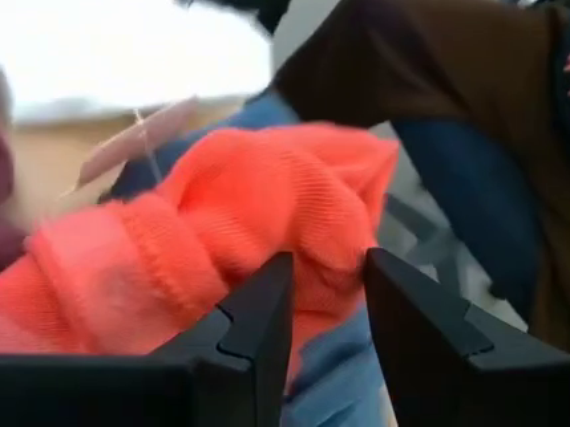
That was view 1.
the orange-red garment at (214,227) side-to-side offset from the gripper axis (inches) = 1.1 left
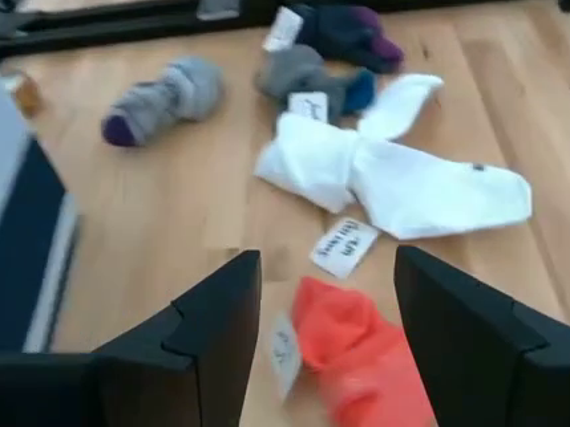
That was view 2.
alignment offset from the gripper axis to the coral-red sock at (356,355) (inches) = 1.0 right, then 4.6 down
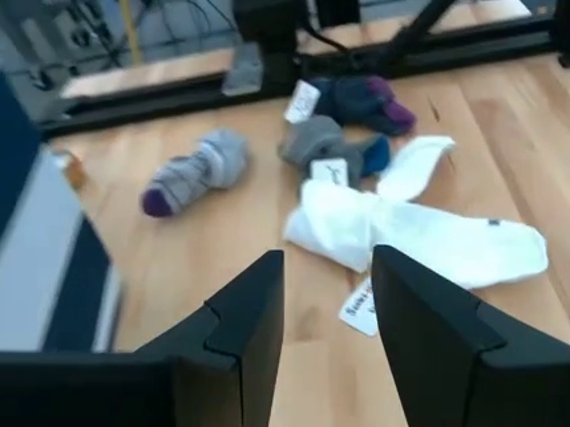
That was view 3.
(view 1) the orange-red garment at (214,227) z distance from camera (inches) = 3.5
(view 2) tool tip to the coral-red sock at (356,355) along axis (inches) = 4.1
